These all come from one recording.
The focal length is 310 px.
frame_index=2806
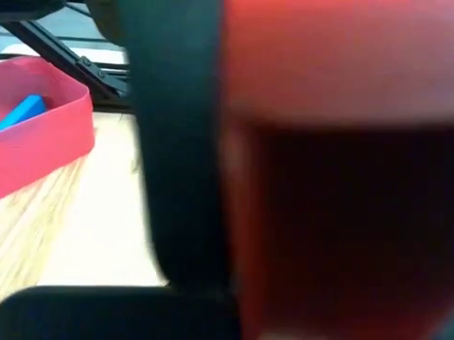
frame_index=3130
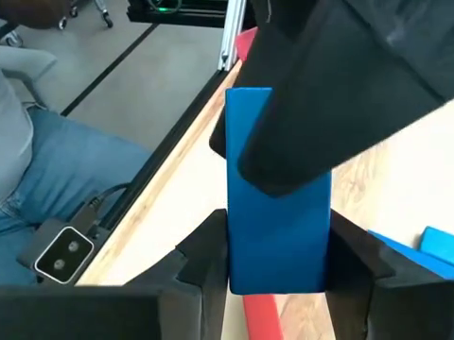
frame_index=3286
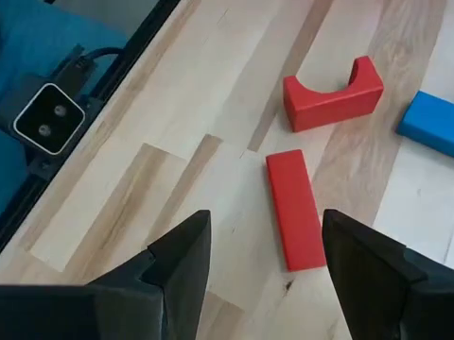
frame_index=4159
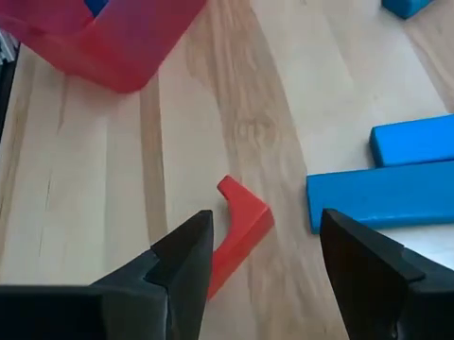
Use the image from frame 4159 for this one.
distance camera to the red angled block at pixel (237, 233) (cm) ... 14.6
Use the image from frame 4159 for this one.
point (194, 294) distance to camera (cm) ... 7.9
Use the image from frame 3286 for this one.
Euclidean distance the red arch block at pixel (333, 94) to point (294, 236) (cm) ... 9.5
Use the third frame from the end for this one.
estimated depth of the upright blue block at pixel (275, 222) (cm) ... 8.5
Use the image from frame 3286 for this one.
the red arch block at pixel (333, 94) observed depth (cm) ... 19.8
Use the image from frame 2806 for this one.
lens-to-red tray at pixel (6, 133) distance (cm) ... 26.1
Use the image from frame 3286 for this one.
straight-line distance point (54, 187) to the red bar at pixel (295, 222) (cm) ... 18.8
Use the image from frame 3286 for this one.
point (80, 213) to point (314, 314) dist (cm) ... 17.8
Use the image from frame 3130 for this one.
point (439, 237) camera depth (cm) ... 23.2
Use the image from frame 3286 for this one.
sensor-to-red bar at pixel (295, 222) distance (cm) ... 18.4
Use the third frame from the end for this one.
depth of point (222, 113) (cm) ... 10.8
